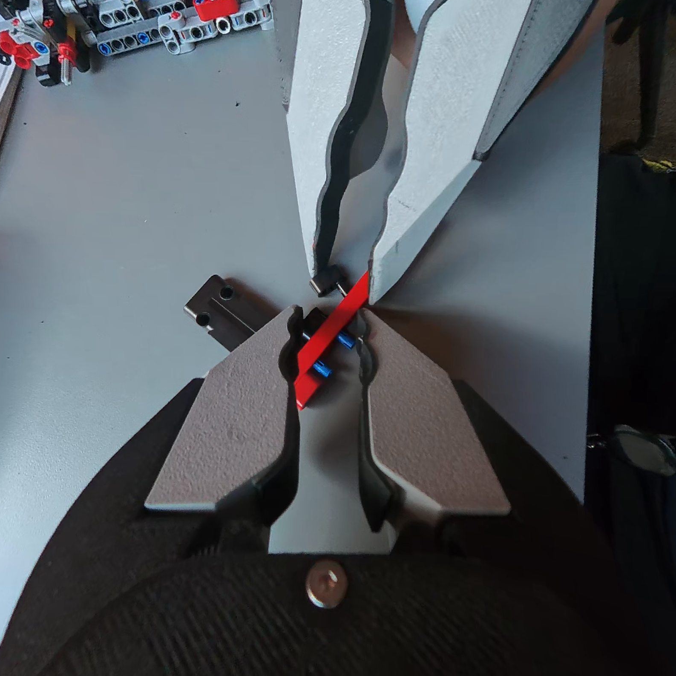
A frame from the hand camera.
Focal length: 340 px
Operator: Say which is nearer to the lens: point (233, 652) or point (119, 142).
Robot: Point (233, 652), by the look of it.
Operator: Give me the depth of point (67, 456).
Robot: It's roughly 150 millimetres from the lens.
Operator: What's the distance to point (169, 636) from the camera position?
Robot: Maybe 43 millimetres.
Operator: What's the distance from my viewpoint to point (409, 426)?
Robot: It's 80 millimetres away.
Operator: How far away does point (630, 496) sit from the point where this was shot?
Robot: Point (630, 496) sits about 207 millimetres away.
